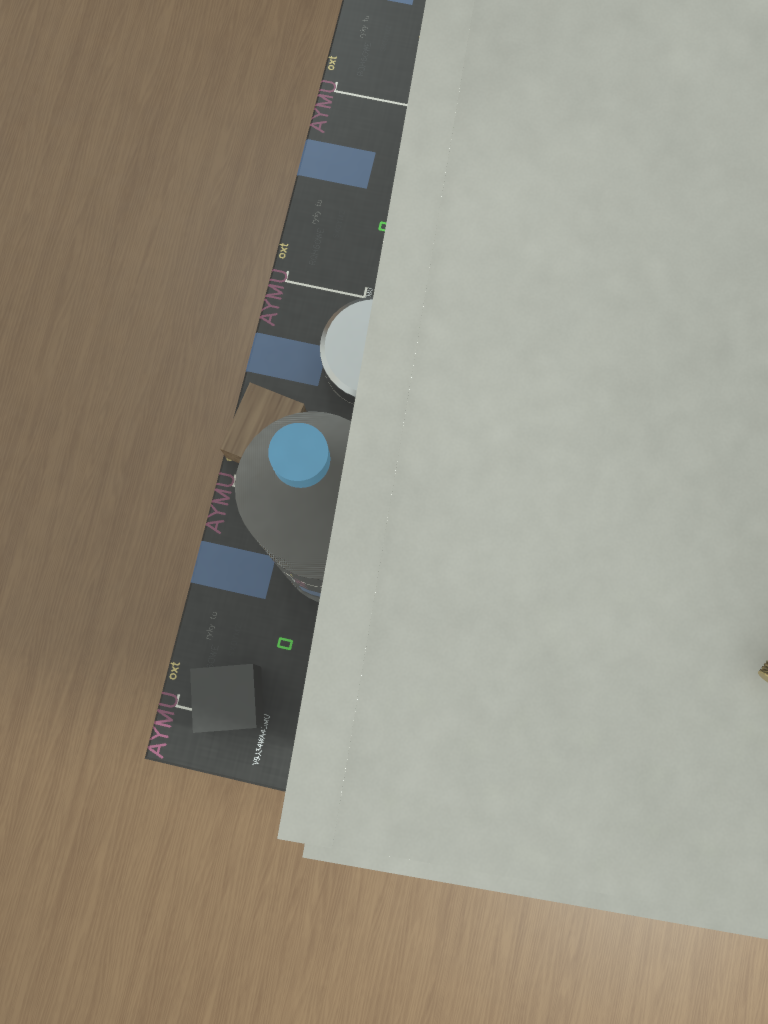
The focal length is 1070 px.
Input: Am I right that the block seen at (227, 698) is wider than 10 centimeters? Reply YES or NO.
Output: NO
